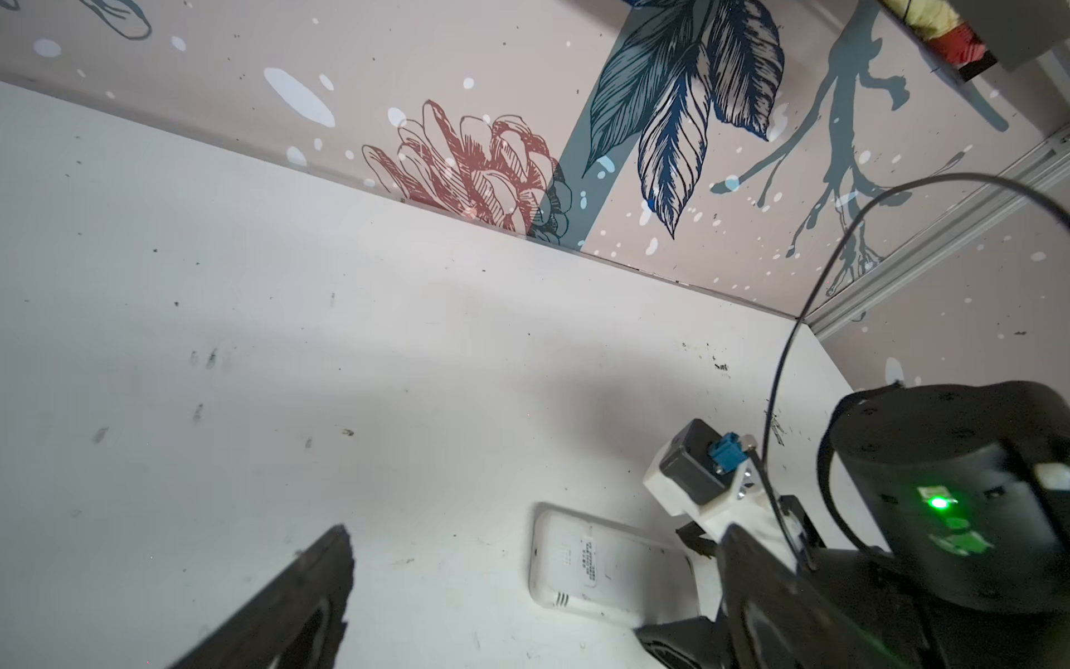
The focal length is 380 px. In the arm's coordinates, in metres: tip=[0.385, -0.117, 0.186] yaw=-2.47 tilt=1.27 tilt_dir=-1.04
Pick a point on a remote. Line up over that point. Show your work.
Remote: at (602, 570)
Spot straight below the gripper: (395, 639)
Gap right in the picture ≈ 0.132 m
Gap up in the picture ≈ 0.039 m
Picture right, in the arm's axes = (cos(yaw), sin(yaw)) = (cos(-2.47), sin(-2.47)) = (-0.783, -0.622)
Picture up, in the arm's axes = (-sin(yaw), cos(yaw)) = (0.622, -0.783)
Move = gap right × picture right + gap up × picture up = 0.132 × (-0.783, -0.622) + 0.039 × (0.622, -0.783) = (-0.079, -0.113) m
Target = tip + move = (0.385, -0.117) + (-0.079, -0.113) = (0.306, -0.230) m
Length of the move = √((-0.079)² + (-0.113)²) = 0.138 m
Lined up to begin with (within 0.02 m)? 0.138 ≥ 0.02, so no
